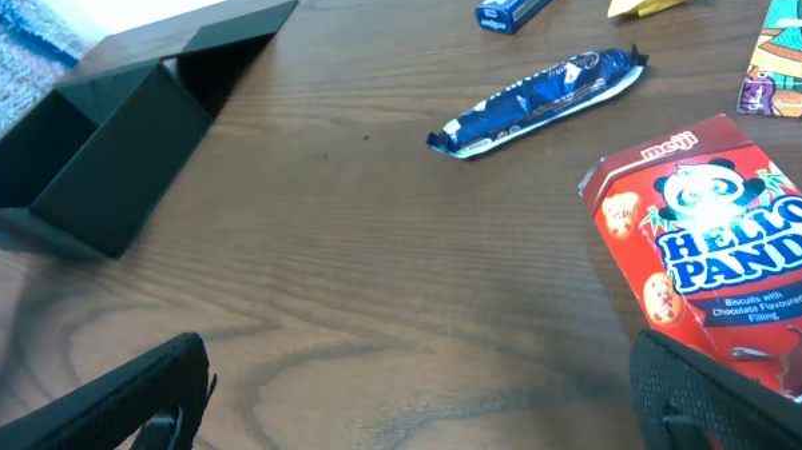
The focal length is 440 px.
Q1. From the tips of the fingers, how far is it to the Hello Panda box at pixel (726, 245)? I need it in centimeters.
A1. Approximately 14.1 cm.

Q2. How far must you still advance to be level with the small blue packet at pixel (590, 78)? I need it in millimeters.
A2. Approx. 211 mm.

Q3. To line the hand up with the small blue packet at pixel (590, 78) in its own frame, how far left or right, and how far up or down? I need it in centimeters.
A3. It's 11.1 cm to the right and 3.2 cm up in the gripper's frame.

